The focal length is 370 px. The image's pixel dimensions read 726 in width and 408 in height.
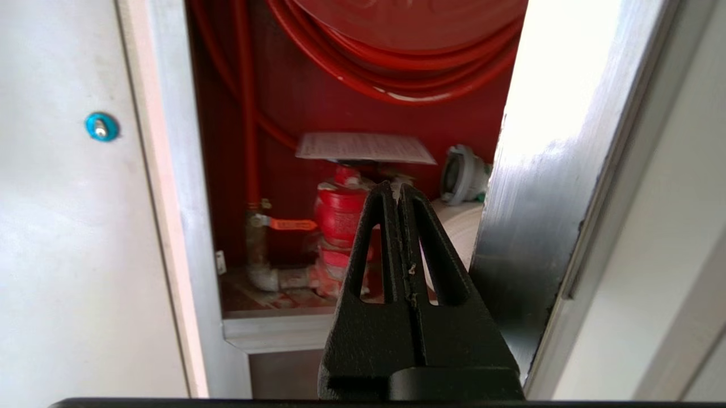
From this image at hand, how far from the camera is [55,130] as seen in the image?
2.076ft

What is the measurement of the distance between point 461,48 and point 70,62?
614 mm

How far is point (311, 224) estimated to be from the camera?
599mm

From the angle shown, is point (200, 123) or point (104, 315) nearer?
point (200, 123)

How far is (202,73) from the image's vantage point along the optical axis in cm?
56.7

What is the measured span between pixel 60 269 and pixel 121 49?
1.505 feet

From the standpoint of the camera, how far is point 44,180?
0.662 meters

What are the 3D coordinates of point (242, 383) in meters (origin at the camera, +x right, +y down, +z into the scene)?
(-0.218, 0.315, 0.652)

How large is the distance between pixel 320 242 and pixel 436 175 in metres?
0.257

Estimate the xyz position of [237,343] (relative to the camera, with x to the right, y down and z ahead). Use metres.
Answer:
(-0.213, 0.228, 0.613)

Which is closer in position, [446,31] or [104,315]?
[446,31]

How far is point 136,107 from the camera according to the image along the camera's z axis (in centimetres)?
63.7

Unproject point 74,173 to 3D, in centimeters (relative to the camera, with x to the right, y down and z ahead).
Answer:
(-52.9, -5.8, 66.6)

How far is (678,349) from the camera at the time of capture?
21.87 inches

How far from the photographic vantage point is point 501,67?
547 millimetres

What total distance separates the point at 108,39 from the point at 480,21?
22.55 inches

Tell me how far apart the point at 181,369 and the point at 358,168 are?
67.9 centimetres

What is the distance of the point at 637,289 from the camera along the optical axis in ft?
1.954

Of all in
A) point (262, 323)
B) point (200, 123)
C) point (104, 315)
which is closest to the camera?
point (200, 123)

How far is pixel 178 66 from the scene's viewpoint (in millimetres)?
427

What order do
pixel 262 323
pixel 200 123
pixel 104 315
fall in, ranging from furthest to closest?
1. pixel 104 315
2. pixel 262 323
3. pixel 200 123

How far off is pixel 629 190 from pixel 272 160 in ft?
1.969

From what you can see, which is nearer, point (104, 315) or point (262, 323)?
point (262, 323)
